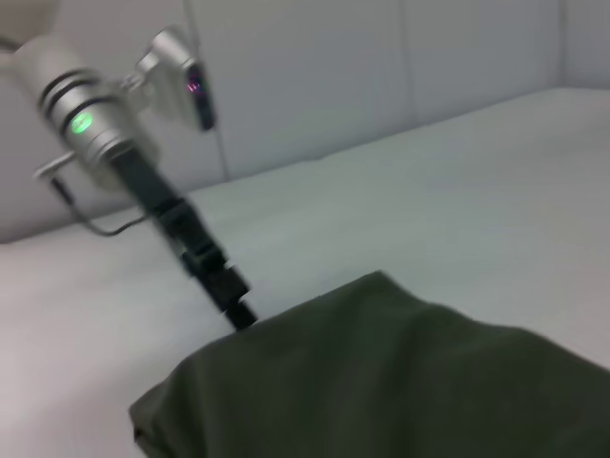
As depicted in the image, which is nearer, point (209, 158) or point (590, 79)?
point (209, 158)

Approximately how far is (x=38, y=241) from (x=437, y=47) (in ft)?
2.511

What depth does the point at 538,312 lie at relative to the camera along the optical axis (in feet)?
1.450

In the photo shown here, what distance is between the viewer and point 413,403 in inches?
14.31

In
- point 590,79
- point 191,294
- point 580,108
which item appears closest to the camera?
point 191,294

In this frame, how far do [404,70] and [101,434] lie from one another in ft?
2.833

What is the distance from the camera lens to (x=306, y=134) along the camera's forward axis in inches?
39.73

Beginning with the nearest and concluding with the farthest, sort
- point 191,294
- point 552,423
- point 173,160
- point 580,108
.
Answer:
point 552,423
point 191,294
point 173,160
point 580,108

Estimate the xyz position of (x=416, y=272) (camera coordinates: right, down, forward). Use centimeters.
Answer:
(9.7, 3.8, 53.5)

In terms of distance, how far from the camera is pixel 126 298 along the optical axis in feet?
1.916

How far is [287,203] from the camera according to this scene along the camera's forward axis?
0.793 metres

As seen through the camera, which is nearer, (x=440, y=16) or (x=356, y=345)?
(x=356, y=345)

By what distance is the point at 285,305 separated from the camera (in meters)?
0.512

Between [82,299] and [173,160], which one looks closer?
[82,299]

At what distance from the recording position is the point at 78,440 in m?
0.387

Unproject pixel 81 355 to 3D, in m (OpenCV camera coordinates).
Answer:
(-0.194, 0.105, 0.492)

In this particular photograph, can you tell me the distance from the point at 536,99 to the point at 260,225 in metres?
0.725

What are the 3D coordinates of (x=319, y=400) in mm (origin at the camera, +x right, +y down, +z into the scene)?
(6, 110, 378)

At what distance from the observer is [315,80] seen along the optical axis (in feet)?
3.251

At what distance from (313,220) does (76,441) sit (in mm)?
392

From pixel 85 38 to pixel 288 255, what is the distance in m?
0.454

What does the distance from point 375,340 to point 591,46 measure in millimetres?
997

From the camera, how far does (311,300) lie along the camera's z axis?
51.0 centimetres
